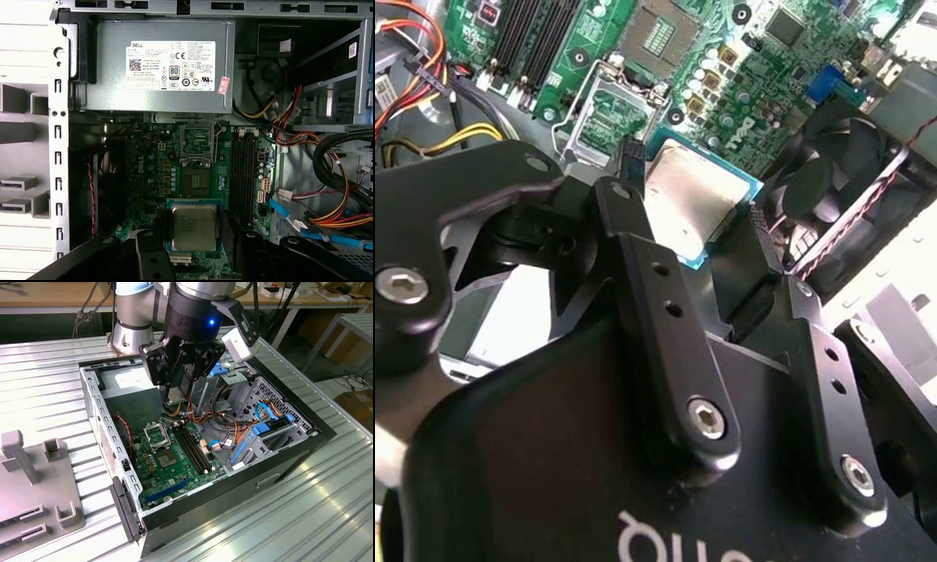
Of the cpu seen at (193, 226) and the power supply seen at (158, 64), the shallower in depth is the cpu.
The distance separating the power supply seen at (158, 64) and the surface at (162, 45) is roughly 1.7 centimeters.
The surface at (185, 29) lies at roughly 19.8 centimeters from the camera.
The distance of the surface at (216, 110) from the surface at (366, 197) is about 25.1 centimeters.
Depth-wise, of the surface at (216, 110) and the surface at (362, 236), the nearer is the surface at (216, 110).
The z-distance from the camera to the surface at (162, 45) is 20.0 centimeters.
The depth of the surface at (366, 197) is 29.9 centimeters.
